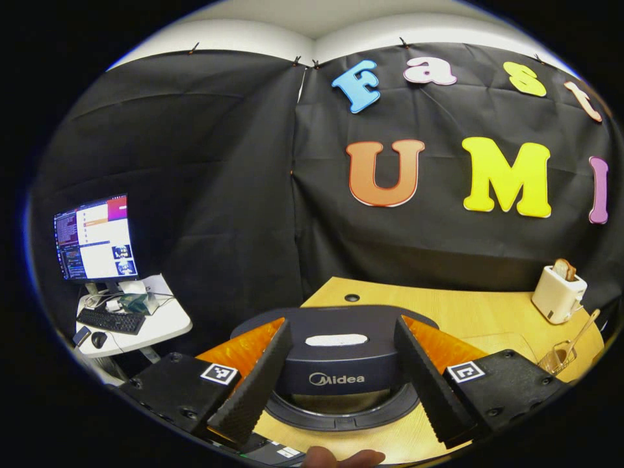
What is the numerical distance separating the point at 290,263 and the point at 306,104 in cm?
89.3

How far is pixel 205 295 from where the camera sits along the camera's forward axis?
0.816m

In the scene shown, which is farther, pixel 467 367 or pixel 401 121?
pixel 401 121

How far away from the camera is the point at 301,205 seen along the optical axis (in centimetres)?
91.4

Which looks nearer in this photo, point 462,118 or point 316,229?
point 462,118

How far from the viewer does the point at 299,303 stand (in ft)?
3.356

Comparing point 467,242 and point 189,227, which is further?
point 189,227

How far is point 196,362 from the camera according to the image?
0.229 ft

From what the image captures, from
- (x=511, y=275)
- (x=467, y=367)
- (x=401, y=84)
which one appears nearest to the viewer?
(x=467, y=367)

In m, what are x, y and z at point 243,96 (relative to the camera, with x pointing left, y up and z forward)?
(0.343, 0.690, 0.697)

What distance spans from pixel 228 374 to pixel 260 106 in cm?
103.4

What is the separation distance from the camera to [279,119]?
831mm

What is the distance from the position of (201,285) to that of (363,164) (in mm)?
893

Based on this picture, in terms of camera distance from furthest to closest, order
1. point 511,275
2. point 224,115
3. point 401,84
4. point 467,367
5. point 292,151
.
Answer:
1. point 292,151
2. point 224,115
3. point 401,84
4. point 511,275
5. point 467,367

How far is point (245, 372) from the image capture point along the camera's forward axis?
7.5 centimetres

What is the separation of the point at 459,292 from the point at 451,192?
0.405 m

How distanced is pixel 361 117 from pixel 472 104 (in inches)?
17.80

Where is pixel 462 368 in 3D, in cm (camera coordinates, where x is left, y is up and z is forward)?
(-6.0, -6.6, 5.1)

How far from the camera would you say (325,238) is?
0.889 meters

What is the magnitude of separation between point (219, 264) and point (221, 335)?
1.412ft

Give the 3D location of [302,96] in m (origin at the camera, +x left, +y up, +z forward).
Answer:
(0.085, 0.793, 0.839)

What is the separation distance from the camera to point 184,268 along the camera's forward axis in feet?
2.501

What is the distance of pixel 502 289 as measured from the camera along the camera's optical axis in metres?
0.484
